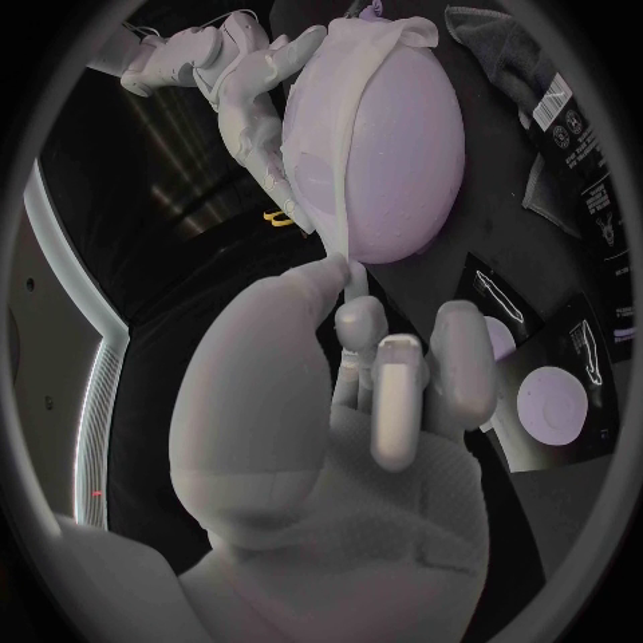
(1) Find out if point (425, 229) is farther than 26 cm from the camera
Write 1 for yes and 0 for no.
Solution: 0
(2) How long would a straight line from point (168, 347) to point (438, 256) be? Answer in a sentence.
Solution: Measured in 3D, the distance from point (168, 347) to point (438, 256) is 120.3 cm.
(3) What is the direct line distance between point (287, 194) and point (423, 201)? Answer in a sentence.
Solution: As the crow flies, point (287, 194) to point (423, 201) is 12.6 cm.
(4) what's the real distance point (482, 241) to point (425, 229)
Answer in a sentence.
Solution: The segment joining point (482, 241) and point (425, 229) has a length of 7.6 cm.
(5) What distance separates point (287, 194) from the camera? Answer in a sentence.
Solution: From the viewpoint of this photo, point (287, 194) is 16.3 cm away.
